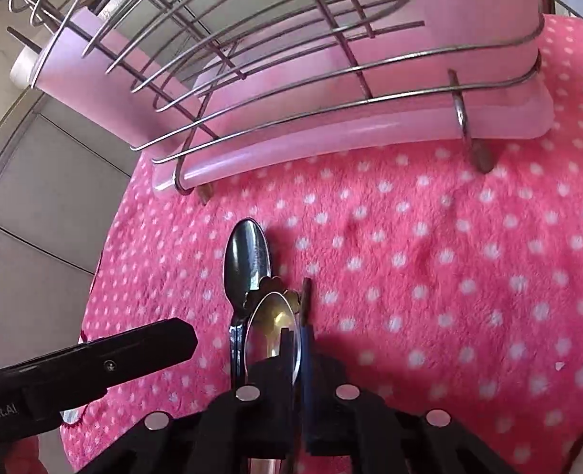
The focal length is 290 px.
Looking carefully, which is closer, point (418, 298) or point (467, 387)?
point (467, 387)

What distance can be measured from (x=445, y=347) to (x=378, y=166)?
97 mm

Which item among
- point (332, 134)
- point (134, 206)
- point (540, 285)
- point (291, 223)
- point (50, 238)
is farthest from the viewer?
point (50, 238)

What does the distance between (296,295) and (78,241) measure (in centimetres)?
84.3

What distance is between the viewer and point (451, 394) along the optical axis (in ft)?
0.286

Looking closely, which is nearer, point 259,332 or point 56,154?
point 259,332

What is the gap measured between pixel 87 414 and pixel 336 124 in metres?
0.312

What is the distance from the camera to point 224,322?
6.21 inches

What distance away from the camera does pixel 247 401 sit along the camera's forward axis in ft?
0.240

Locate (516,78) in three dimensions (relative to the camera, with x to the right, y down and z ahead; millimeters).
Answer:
(90, -67, 80)

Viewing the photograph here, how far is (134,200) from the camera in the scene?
0.280 metres

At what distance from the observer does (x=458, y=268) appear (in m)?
0.108

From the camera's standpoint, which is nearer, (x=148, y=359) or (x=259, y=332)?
(x=148, y=359)

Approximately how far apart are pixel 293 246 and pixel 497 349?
0.110 m

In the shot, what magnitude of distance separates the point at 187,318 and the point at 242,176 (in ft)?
0.343

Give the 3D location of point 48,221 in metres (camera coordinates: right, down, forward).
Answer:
(-0.683, -0.060, 0.617)

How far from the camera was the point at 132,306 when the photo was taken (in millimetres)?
211

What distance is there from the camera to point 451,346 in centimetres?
9.6

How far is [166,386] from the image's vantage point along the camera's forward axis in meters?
0.161

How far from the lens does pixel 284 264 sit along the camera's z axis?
6.03 inches

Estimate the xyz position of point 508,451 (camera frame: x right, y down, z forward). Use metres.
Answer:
(0.081, 0.077, 0.064)

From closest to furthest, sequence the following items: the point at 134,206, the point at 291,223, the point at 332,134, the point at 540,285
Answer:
the point at 540,285
the point at 332,134
the point at 291,223
the point at 134,206

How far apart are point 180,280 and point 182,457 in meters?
0.146
